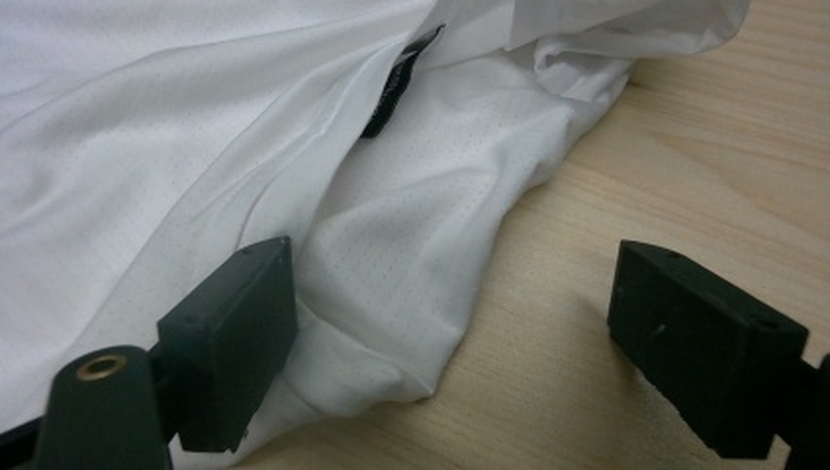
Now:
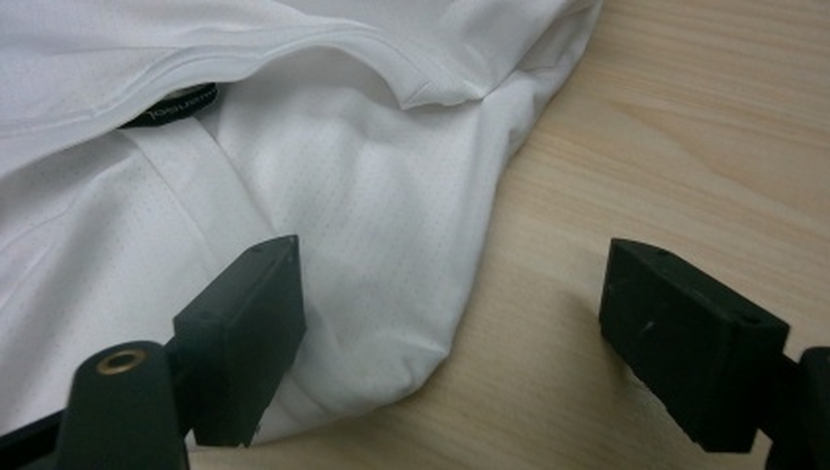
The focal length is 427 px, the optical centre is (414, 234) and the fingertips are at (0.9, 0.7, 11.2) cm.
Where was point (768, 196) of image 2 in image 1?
[819, 236]
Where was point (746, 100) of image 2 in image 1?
[791, 130]
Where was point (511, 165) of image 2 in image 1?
[537, 199]
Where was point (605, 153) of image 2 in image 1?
[644, 189]
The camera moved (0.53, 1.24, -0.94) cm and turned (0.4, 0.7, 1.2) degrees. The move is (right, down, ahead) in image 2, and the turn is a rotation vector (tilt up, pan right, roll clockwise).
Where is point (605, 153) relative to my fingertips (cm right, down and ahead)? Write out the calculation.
Match in image 1: (644, 189)
Lens distortion: small
With the camera's turn undone = (644, 189) rotated by (-0.4, -0.7, -1.2) degrees = (636, 188)
Shift in y = 188 − 153 = 35 px
Pixels from centre = 188 − 234 = -46 px
Depth = (focal length × move down − pixels from centre × move ahead) ÷ shift = (427 × 1.24 − (-46) × (-0.94)) ÷ 35 = (529.48 − 43.24) ÷ 35 = 486.24 ÷ 35 = 13.9 cm
Right of the camera = (x − centre x) × depth ÷ focal length = (605 − 414) × 13.9 ÷ 427 = 6.2 cm
Down from the camera = (y − centre y) × depth ÷ focal length = (153 − 234) × 13.9 ÷ 427 = -2.6 cm
Offset = (right, down, depth) − fingertips = (6.2, -2.6, 13.9) − (0.9, 0.7, 11.2) = (5.3, -3.3, 2.7) cm
Would the fingertips close on that exact spot? no
